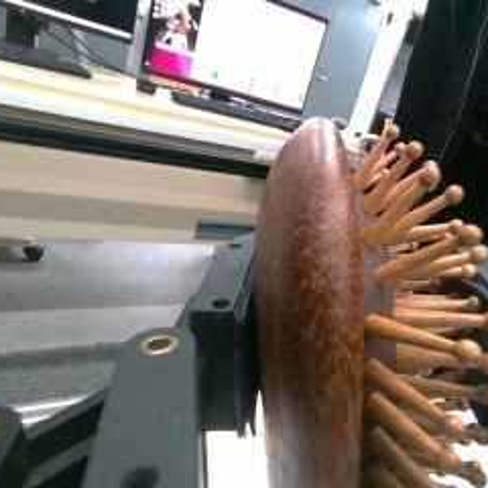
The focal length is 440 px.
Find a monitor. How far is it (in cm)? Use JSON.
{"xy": [236, 47], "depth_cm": 152.3}
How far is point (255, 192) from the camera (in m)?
1.453
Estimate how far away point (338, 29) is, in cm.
445.5
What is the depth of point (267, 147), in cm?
135.1
